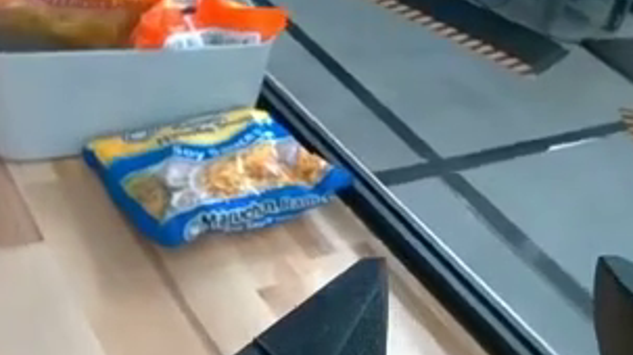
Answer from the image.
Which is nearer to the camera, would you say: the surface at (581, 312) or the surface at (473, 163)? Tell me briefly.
The surface at (581, 312), by the look of it.
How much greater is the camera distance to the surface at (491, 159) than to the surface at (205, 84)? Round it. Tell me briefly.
Looks like 1.6 meters.
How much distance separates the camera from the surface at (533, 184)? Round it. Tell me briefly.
2.1 meters from the camera.
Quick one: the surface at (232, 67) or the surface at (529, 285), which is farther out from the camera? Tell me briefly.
The surface at (529, 285).
